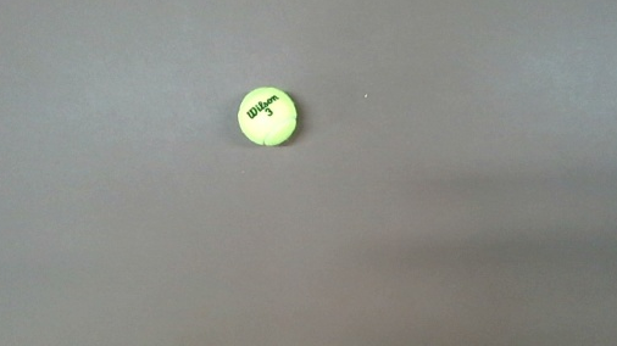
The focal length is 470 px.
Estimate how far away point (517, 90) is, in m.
0.59
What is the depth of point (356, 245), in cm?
62.6
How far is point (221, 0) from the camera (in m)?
0.57
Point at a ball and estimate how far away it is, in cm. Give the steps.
Position in the image: (267, 111)
Edge pixels: (238, 116), (296, 116)
Apparent size = 296 − 238 = 58 px
Real size ≈ 6.8 cm
Depth = focal length × real size / apparent size = 470 × 6.8 / 58 = 55.1 cm
